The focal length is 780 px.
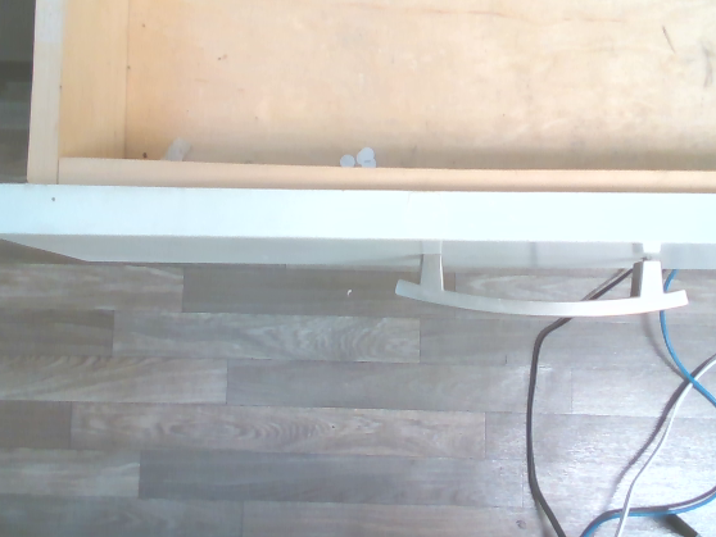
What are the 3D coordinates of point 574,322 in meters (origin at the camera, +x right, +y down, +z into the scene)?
(0.313, 0.078, 1.138)

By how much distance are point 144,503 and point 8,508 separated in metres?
0.195

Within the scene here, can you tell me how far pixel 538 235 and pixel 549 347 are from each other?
84.9 centimetres

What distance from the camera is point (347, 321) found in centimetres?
113.7

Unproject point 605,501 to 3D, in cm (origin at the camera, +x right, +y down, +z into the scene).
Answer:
(35.0, 33.1, 112.4)

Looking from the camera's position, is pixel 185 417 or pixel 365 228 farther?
pixel 185 417

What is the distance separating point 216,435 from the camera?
3.688 ft

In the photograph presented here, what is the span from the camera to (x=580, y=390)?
3.717 ft

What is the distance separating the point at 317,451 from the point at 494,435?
255 millimetres

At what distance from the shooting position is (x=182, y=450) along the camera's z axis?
1.123 meters

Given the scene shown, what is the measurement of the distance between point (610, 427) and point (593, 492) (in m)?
0.095

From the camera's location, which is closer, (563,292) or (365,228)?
(365,228)

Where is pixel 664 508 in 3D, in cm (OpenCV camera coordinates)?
(43.2, 33.9, 112.2)

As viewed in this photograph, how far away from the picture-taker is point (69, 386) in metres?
1.128

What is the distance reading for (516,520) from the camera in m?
1.121

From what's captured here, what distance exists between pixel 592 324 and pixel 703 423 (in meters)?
0.208

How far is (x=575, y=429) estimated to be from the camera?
3.705ft

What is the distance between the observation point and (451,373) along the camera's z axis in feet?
3.718

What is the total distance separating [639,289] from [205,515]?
2.936 ft

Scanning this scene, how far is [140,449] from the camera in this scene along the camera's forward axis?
3.688ft

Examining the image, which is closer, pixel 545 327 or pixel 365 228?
pixel 365 228
